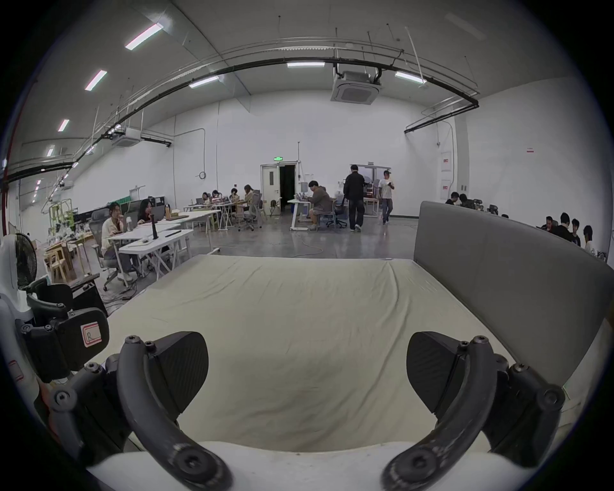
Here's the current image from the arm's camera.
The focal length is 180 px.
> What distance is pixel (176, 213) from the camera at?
about 242 centimeters
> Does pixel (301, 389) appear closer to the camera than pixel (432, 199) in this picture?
yes
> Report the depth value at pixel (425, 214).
about 118 centimeters
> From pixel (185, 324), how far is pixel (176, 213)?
about 250 centimeters
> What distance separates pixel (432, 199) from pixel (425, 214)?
about 735 centimeters
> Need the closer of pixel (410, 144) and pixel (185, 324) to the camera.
pixel (185, 324)
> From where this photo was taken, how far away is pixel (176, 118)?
about 593 centimeters
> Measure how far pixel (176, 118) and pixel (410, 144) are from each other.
about 1092 centimeters
